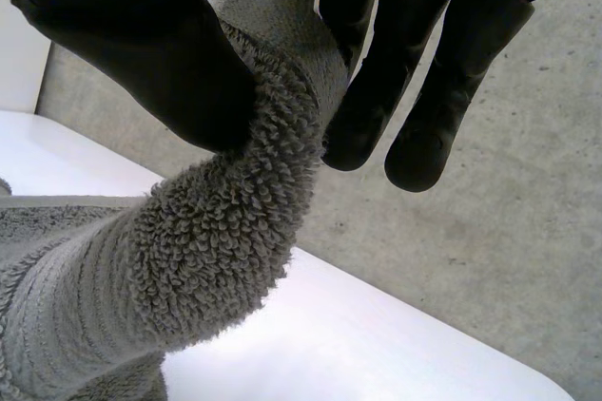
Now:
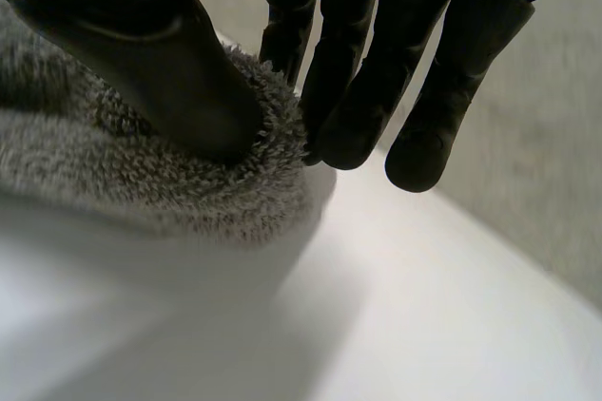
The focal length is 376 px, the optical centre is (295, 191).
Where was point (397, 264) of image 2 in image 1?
out of view
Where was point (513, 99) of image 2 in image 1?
[431, 203]
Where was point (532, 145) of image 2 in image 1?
[458, 241]
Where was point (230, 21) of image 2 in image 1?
[167, 163]
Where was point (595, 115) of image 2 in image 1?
[500, 208]
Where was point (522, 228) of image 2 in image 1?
[470, 315]
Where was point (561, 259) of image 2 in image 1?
[510, 338]
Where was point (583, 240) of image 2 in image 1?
[523, 317]
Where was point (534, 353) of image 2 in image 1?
out of view
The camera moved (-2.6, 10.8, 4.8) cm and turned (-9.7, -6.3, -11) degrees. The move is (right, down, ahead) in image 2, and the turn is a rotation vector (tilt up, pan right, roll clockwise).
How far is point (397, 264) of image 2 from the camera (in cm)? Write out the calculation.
Same point in image 1: out of view, so can't triangulate
Depth ≈ 40.6 cm
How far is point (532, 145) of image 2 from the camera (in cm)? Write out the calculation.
Same point in image 1: (458, 241)
Lens distortion: small
Without the rotation = (458, 241) rotated by (9.7, 6.3, 11) degrees = (499, 214)
Parallax in y = 214 - 145 = 69 px
Pixels from centre = 214 - 191 = 23 px
Depth = (focal length × move down - pixels from centre × move ahead) / parallax = (376 × 10.8 - 23 × 4.8) / 69 = (4060.8 - 110.4) / 69 = 3950.4 / 69 = 57.3 cm
